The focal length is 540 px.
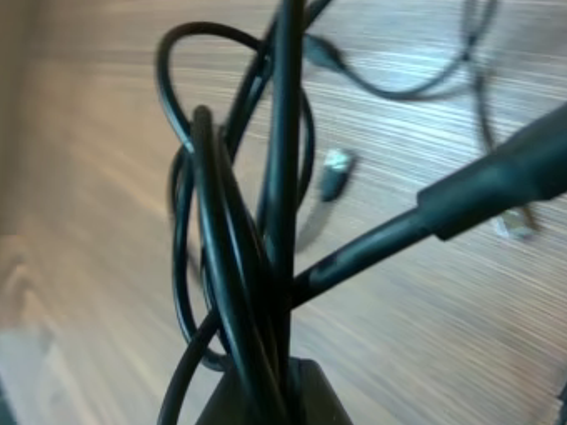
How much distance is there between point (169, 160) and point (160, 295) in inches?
4.88

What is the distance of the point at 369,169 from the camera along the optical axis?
32.0 centimetres

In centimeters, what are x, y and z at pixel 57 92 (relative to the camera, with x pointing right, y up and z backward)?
(-31.5, 16.8, -74.2)

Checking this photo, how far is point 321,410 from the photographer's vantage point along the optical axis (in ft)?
0.238

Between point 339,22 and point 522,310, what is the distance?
0.205 metres

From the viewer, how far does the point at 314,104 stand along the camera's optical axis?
1.174 ft

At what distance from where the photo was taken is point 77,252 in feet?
2.138

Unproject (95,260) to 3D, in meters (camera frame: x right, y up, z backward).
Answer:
(-0.212, -0.054, -0.611)

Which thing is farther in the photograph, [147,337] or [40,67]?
[40,67]

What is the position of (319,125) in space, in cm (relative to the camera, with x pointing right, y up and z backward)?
(2.3, 5.7, -35.2)

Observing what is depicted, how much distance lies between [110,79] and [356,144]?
384 millimetres

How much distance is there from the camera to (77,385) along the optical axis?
0.635 meters

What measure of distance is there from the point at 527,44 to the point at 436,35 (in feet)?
0.172

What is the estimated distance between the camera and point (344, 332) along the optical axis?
12.96 inches

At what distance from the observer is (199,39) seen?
46.9 cm

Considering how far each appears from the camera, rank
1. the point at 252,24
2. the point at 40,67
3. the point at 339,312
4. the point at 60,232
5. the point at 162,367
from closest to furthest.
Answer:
the point at 339,312 < the point at 252,24 < the point at 162,367 < the point at 60,232 < the point at 40,67

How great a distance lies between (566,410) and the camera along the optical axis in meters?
0.232

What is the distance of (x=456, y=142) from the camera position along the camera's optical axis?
0.278 metres

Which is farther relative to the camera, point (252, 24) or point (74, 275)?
point (74, 275)

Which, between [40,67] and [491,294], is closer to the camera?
[491,294]

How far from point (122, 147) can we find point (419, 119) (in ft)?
1.223

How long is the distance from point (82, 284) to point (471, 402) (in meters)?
0.494

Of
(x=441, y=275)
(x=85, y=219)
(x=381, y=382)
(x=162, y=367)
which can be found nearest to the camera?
(x=441, y=275)
